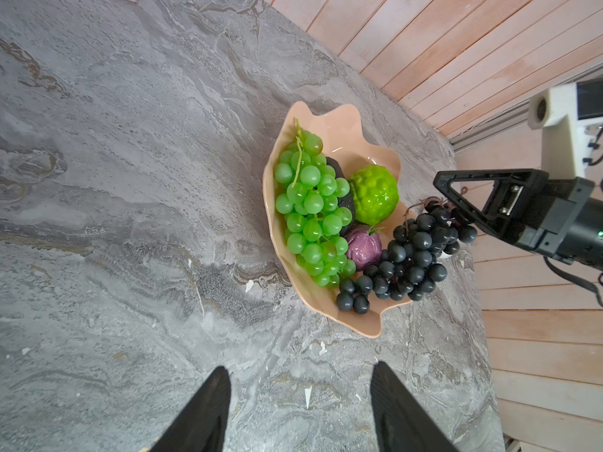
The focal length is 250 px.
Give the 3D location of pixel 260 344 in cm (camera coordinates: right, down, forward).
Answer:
(-4.1, 11.1, 25.0)

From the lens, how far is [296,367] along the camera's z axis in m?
0.268

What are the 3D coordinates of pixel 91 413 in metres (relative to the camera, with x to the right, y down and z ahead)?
(-0.142, 0.119, 0.168)

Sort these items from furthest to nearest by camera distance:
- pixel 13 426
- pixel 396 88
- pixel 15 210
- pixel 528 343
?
1. pixel 528 343
2. pixel 396 88
3. pixel 15 210
4. pixel 13 426

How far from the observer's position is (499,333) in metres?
0.628

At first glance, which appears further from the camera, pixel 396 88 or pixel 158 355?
pixel 396 88

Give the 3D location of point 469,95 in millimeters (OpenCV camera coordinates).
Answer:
(380, -276, 579)

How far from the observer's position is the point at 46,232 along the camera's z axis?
0.175 metres

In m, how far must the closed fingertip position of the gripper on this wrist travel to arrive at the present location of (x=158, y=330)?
0.159

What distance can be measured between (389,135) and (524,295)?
19.43 inches

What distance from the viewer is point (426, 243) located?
0.267 m

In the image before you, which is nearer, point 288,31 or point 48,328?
point 48,328

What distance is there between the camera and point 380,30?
428 mm

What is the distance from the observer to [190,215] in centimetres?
23.6

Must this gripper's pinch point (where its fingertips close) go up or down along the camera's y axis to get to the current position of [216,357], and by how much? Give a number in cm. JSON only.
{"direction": "down", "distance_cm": 5.7}

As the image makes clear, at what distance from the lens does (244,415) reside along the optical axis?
8.92 inches

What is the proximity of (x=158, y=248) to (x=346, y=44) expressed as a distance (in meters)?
0.438

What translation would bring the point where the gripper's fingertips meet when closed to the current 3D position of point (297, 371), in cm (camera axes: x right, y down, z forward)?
(-0.4, 9.4, 17.4)

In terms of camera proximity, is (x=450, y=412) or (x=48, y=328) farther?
(x=450, y=412)

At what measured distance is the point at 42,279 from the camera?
6.63 inches

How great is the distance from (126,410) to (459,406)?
52.1 cm

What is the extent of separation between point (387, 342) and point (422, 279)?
0.137 m

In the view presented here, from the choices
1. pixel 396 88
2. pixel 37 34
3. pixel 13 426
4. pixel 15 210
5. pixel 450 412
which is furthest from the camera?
pixel 396 88

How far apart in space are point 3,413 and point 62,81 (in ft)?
0.706

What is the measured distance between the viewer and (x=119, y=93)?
0.222 meters

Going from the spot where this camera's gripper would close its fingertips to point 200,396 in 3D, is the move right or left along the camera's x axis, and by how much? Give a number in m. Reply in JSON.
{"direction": "left", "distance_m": 0.031}

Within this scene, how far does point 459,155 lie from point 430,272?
603 mm
